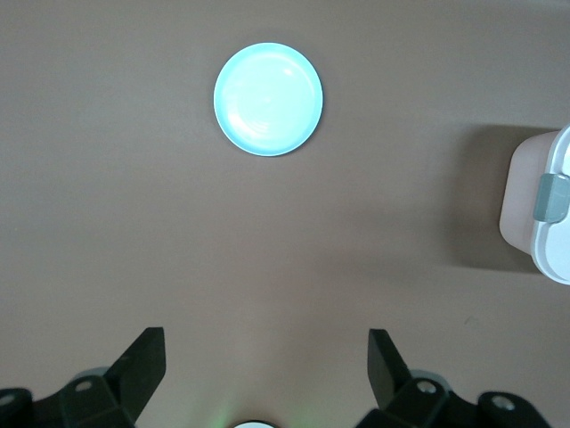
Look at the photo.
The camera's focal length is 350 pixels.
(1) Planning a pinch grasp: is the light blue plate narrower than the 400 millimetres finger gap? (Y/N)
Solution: Y
